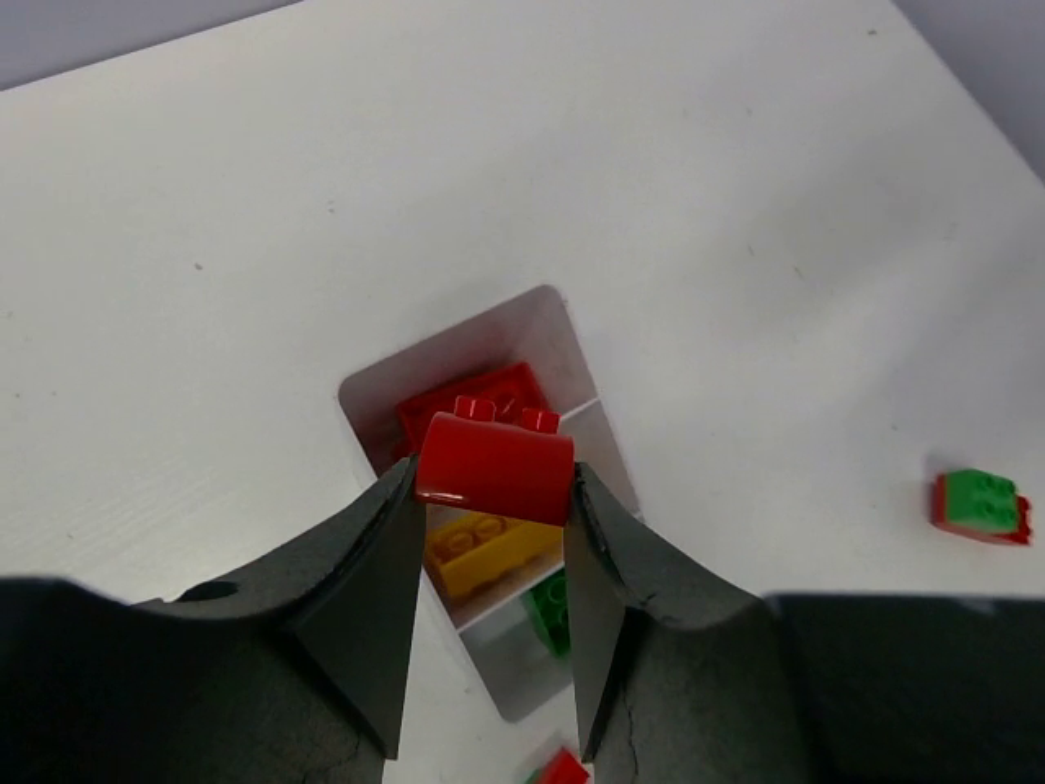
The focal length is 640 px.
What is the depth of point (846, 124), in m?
0.493
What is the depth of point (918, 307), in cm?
45.6
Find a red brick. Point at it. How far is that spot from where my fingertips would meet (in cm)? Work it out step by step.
Where the fingertips would meet: at (494, 472), depth ≈ 14.9 cm
Red brick: at (493, 466), depth ≈ 13.5 cm
Ahead = object depth − fingertip depth = 13.5 − 14.9 = -1.4 cm
Right of the fingertips ≈ 0.0 cm
Down from the fingertips ≈ -0.3 cm
Distance = √(ahead² + right² + down²) = √((-1.4)² + 0.0² + (-0.3)²) = 1.4 cm
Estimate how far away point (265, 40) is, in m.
0.401
